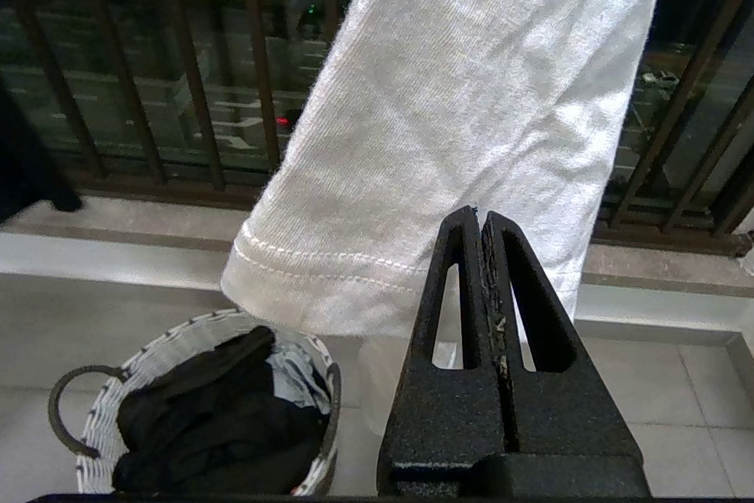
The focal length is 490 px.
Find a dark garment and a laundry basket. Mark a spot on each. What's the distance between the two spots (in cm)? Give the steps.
Dark garment: at (217, 438), depth ≈ 69.4 cm
Laundry basket: at (194, 337), depth ≈ 82.3 cm
Offset across the image ≈ 15.6 cm
Depth offset = 82.3 − 69.4 = 12.9 cm
Distance = √(offset across the image² + depth offset²) = √(15.6² + 12.9²) = 20.2 cm
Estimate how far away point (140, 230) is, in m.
1.012
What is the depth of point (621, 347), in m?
1.266
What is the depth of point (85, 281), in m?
1.149
